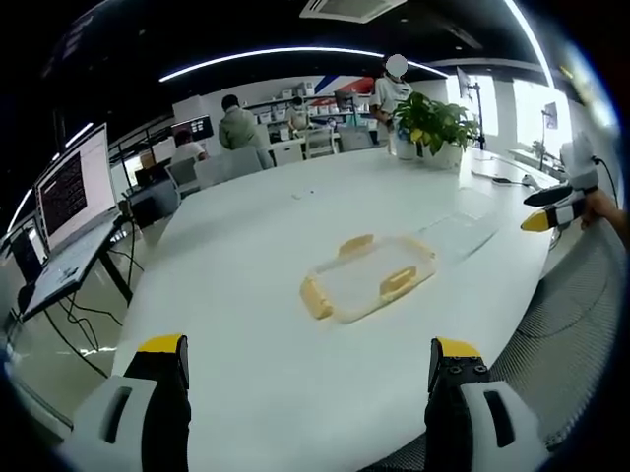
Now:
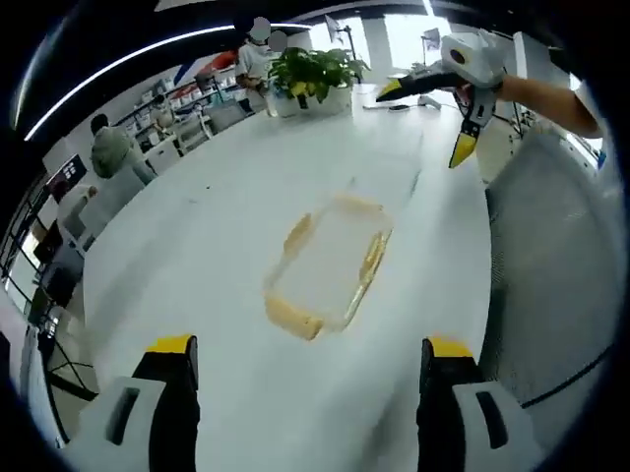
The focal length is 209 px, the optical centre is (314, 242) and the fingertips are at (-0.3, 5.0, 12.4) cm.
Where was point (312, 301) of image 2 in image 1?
[336, 293]
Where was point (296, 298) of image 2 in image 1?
[327, 286]
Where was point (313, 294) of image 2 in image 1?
[341, 290]
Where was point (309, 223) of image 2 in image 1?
[368, 242]
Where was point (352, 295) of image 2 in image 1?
[369, 303]
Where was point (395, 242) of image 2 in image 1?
[429, 285]
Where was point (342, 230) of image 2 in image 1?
[391, 258]
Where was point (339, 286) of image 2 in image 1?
[363, 293]
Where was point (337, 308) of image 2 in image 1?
[351, 306]
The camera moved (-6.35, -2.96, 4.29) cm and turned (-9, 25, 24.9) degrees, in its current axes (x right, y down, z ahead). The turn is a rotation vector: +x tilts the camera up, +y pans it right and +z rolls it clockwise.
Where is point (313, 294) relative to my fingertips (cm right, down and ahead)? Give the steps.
In image 1: (341, 290)
Lens distortion: small
Corrected for the turn = (341, 290) rotated by (9, -25, -24.9) degrees = (262, 262)
Disparity in x = 262 - 313 = -51 px
Pixels from centre = 262 - 314 = -52 px
Depth = (focal length * move right - pixels from centre * move ahead) / disparity = (209 * (-6.35) - (-52) * 4.29) / (-51) = (-1327.15 - (-223.08)) / (-51) = -1104.07 / (-51) = 21.6 cm
Right of the camera = (x - centre x) * depth / focal length = (313 - 314) * 21.6 / 209 = -0.1 cm
Down from the camera = (y - centre y) * depth / focal length = (294 - 242) * 21.6 / 209 = 5.4 cm
From the fingertips = (right, down, depth) - fingertips = (-0.1, 5.4, 21.6) - (-0.3, 5.0, 12.4) = (0.2, 0.4, 9.2) cm
Is that point where the fingertips would close? no
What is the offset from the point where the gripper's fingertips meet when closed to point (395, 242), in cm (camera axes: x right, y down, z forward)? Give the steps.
In image 1: (429, 285)
Lens distortion: too large to triangulate
Depth: about 24.8 cm
Right of the camera: about 10.2 cm
Down from the camera: about -0.1 cm
From the fingertips = (right, down, depth) - fingertips = (10.2, -0.1, 24.8) - (-0.3, 5.0, 12.4) = (10.5, -5.1, 12.4) cm
Is that point where the fingertips would close? no
